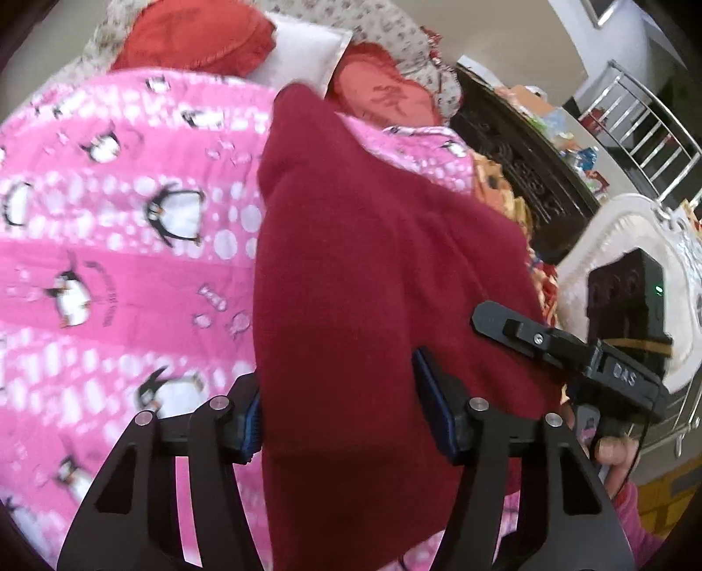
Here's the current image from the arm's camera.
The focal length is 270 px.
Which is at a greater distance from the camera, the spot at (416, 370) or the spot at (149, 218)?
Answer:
the spot at (149, 218)
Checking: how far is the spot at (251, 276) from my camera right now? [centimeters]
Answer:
19.6 cm
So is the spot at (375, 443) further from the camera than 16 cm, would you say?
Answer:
no
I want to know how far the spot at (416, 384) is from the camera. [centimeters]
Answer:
9.8 cm
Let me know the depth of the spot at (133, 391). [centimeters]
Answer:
12.6 cm
